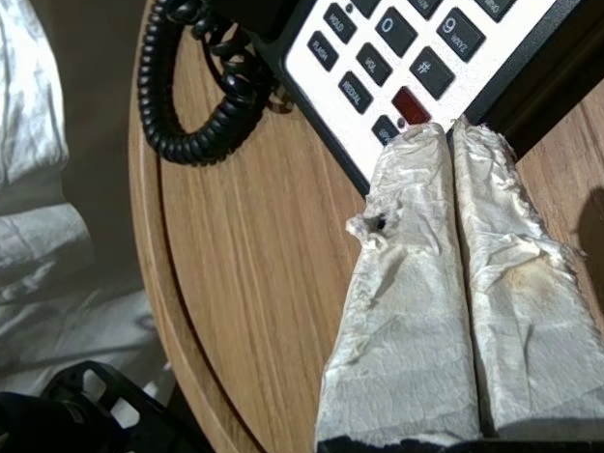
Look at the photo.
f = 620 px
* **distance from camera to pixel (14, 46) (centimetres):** 47.3
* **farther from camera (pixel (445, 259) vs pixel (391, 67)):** pixel (391, 67)
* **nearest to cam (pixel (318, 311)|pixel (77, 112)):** pixel (318, 311)
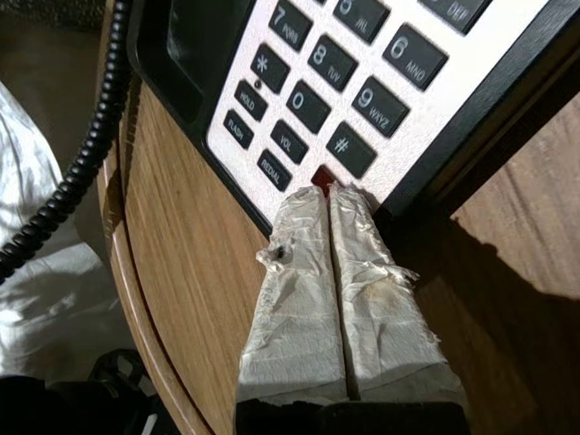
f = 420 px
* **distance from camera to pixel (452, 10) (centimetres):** 9.6
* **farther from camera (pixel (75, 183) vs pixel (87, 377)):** pixel (87, 377)
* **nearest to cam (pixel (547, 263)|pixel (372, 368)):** pixel (372, 368)
